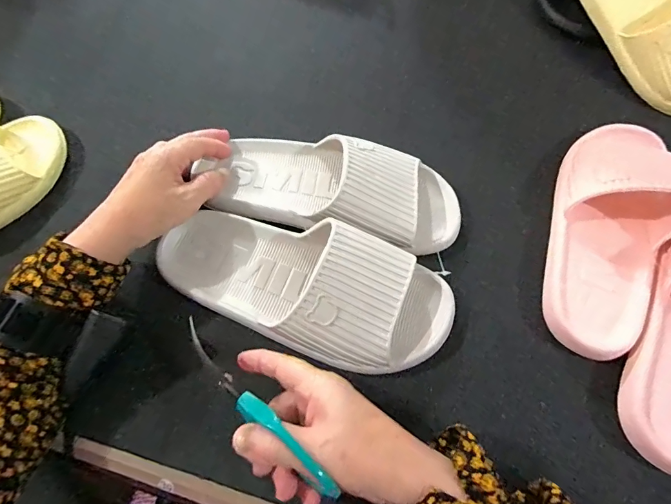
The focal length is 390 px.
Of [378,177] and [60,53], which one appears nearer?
[378,177]

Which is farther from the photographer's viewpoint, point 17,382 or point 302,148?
point 302,148

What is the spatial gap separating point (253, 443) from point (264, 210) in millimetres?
197

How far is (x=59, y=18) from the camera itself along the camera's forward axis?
0.492m

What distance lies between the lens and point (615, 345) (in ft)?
1.081

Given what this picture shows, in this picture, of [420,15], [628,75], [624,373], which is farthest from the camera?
[420,15]

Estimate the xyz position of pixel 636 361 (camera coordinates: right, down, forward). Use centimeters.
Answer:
(25.6, 9.3, 32.5)

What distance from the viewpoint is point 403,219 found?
34.7cm

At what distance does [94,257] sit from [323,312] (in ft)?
0.577

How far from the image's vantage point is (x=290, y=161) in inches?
16.06

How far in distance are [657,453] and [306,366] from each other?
27.6 cm

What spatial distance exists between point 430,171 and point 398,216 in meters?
0.083

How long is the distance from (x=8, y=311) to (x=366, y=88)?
1.318ft

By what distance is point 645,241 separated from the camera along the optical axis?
14.15 inches

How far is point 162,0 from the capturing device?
495 mm

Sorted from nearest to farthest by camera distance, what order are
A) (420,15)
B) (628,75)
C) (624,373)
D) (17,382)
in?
1. (17,382)
2. (624,373)
3. (628,75)
4. (420,15)

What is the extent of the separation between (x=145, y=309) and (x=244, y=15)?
380 millimetres

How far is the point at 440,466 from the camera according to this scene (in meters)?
0.250

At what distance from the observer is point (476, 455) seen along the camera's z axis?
0.825 ft

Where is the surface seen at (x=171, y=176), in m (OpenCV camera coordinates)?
(-0.135, -0.064, 0.334)

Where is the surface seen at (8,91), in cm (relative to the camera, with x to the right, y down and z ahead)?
(-36.7, -18.2, 45.9)

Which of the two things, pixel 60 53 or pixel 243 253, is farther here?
pixel 60 53

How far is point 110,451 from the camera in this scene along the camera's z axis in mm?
331
